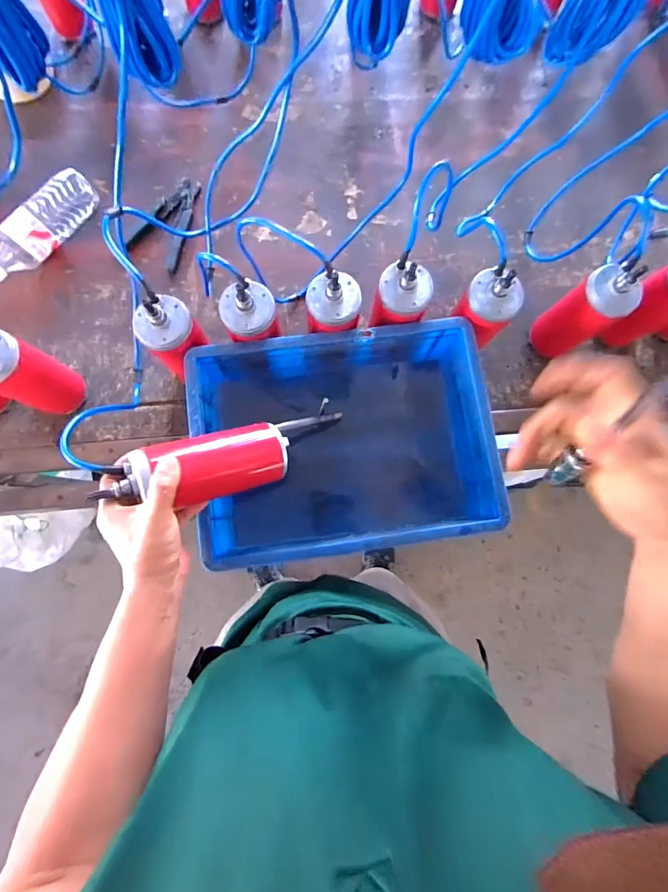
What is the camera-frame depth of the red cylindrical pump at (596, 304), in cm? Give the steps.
Edge pixels: (535, 353), (647, 266)
Real size parallel to the image plane ≈ 21.6 cm
Apparent size = √((647 - 535)² + (353 - 266)²) = 142 px
Focal length ≈ 410 px
Distance from the camera = focal length · real size / apparent size = 410 · 21.6 / 142 = 62.4 cm
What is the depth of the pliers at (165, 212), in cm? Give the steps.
Edge pixels: (199, 182), (170, 277)
Real size parallel to the image plane ≈ 17.8 cm
Apparent size = √((199 - 170)² + (277 - 182)²) = 99 px
Distance from the camera = focal length · real size / apparent size = 410 · 17.8 / 99 = 73.7 cm
